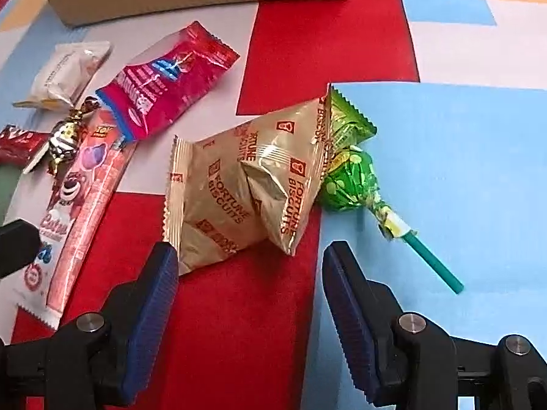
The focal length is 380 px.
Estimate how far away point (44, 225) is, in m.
0.17
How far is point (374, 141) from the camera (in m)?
0.17
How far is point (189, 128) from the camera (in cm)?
19.8
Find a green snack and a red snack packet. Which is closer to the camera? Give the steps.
Green snack: at (351, 185), depth ≈ 14.0 cm
Red snack packet: at (181, 66), depth ≈ 18.7 cm
Comparison: 14.0 < 18.7
Answer: green snack
